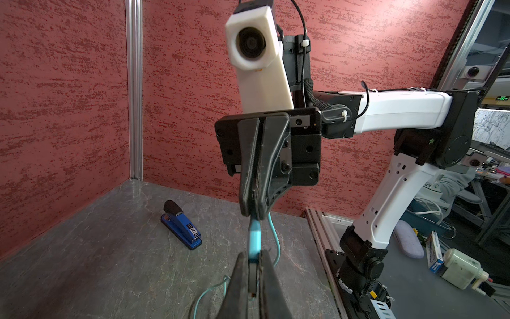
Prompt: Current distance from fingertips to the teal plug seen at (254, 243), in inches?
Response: 0.3 in.

